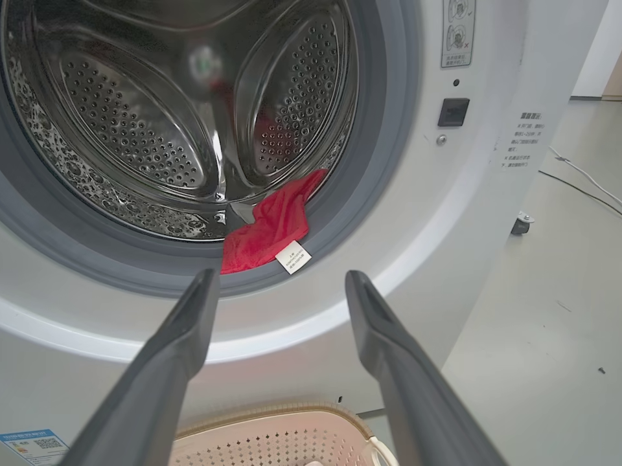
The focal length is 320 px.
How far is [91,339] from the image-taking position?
295 mm

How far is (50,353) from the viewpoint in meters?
0.284

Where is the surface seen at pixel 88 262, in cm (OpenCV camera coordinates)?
(-20.0, 2.6, 26.7)

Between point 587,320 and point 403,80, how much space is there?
821 millimetres

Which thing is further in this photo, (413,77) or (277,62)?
(277,62)

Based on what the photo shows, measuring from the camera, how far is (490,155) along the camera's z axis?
273mm

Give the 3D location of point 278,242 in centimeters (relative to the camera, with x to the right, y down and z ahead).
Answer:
(-3.3, 1.0, 31.5)

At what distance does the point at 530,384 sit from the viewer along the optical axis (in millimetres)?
607

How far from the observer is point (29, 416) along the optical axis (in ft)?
1.037

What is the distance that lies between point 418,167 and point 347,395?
360mm

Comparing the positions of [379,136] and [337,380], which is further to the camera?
[337,380]

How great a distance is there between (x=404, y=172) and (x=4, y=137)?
32.4cm

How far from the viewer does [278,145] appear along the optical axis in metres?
0.612

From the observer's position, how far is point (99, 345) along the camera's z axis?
0.297 m

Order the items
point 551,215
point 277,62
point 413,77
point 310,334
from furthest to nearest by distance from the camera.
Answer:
point 551,215 → point 277,62 → point 310,334 → point 413,77

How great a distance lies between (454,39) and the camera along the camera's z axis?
0.232m

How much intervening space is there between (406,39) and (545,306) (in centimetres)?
80.3

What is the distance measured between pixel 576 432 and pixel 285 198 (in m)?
0.637

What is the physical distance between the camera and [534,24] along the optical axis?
0.220 meters

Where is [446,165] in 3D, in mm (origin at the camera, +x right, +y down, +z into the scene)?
(114, -57, 280)

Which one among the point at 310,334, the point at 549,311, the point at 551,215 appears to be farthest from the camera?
the point at 551,215

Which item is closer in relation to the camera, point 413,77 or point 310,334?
point 413,77

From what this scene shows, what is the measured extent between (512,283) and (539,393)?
312 mm
